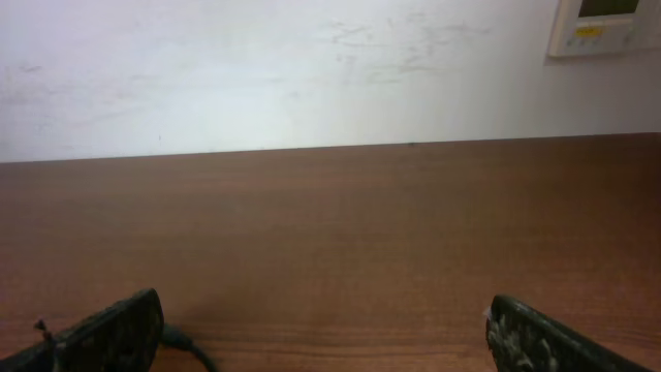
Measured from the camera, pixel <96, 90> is 59 centimeters away.
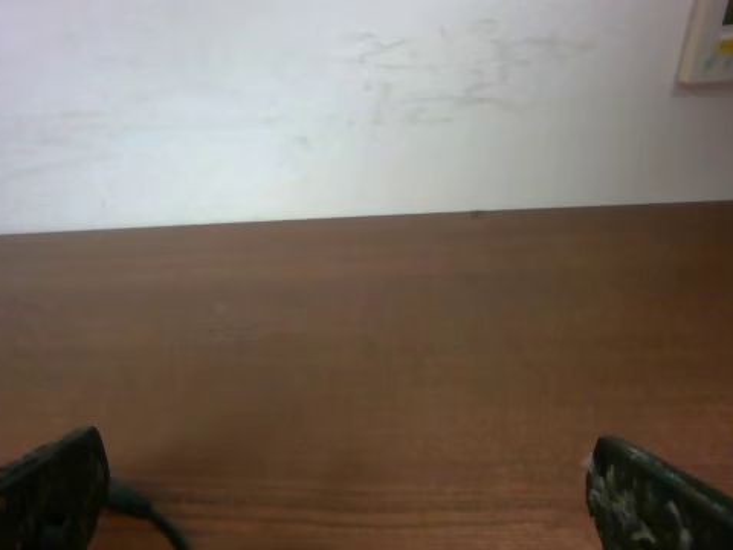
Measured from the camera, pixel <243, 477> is 29 centimeters away.
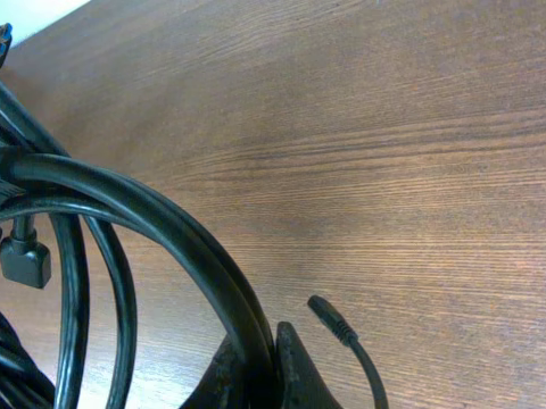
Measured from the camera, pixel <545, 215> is 24 centimeters away.
